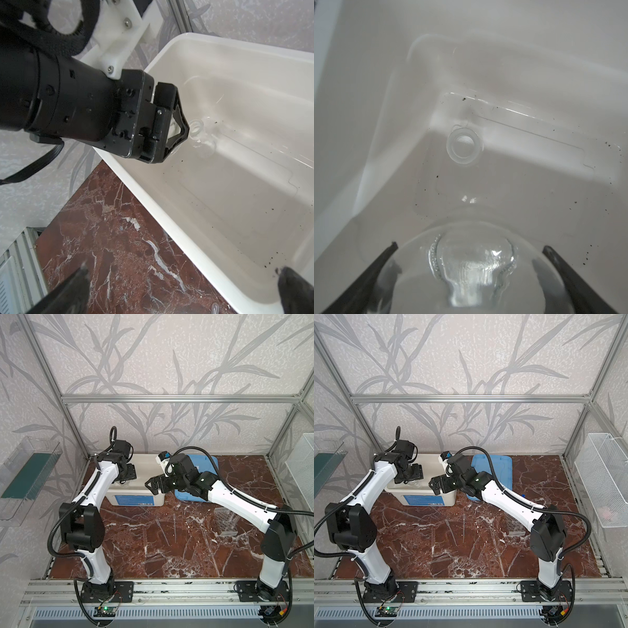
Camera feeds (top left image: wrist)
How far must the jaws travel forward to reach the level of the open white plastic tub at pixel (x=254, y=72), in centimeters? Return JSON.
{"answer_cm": 23.2}
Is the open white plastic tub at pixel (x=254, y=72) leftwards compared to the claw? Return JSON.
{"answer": false}
